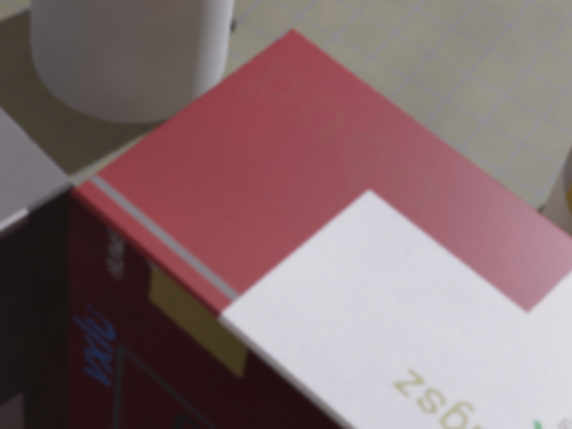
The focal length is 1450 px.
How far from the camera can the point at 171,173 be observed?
226 mm

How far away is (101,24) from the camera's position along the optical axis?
54.7 centimetres

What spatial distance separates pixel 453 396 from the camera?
208mm

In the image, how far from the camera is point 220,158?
0.229 m

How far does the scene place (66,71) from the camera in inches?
22.68
